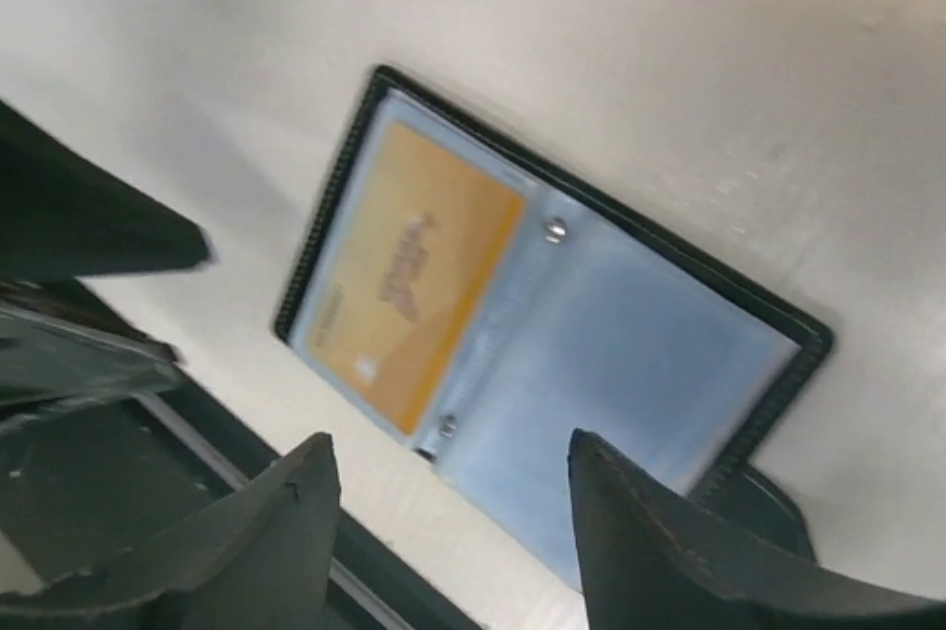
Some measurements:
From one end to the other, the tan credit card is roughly 83 mm.
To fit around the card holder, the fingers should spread 97 mm.
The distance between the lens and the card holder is 204 mm.
